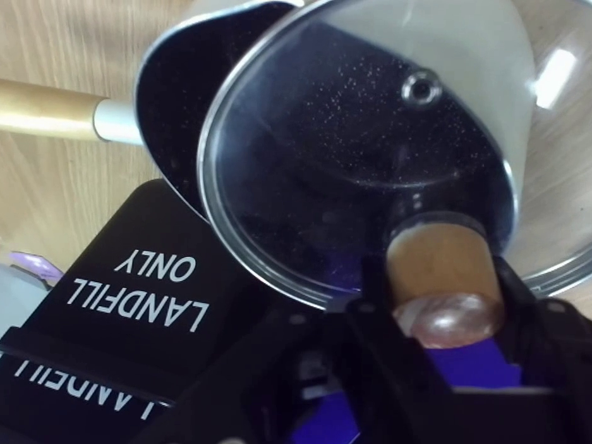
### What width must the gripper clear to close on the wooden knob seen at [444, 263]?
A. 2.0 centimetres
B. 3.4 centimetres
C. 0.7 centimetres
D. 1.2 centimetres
B. 3.4 centimetres

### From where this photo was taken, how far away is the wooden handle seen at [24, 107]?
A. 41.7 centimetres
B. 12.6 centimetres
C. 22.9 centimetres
C. 22.9 centimetres

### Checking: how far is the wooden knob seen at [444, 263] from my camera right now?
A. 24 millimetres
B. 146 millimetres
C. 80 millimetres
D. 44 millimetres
B. 146 millimetres

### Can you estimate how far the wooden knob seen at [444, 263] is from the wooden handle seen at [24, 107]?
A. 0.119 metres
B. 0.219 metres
B. 0.219 metres

